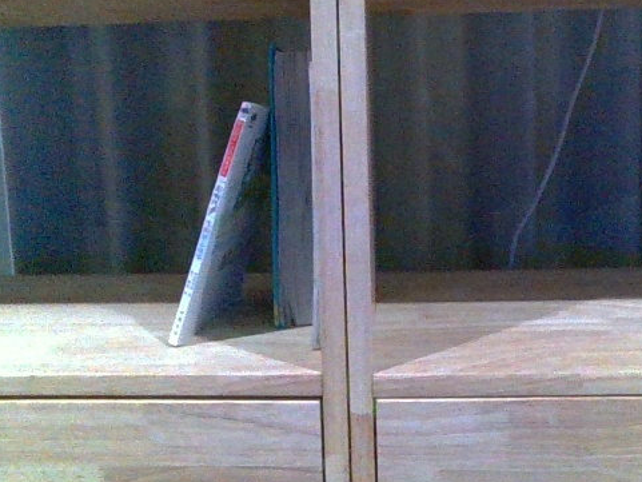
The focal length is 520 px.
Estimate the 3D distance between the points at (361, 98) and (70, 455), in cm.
35.6
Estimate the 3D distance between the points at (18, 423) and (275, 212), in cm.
24.6
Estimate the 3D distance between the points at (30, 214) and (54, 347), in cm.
37.0
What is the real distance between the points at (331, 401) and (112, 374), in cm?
16.9
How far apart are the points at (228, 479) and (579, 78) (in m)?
0.604
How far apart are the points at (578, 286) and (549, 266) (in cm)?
4.6
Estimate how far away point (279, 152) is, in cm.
46.9
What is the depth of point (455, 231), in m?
0.839
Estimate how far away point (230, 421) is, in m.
0.389
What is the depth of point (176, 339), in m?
0.437
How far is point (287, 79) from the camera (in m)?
0.458
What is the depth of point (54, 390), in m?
0.388
